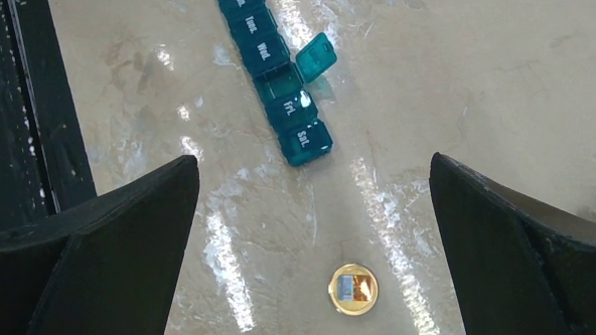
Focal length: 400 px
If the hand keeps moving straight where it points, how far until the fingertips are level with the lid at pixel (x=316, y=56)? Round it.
16cm or so.
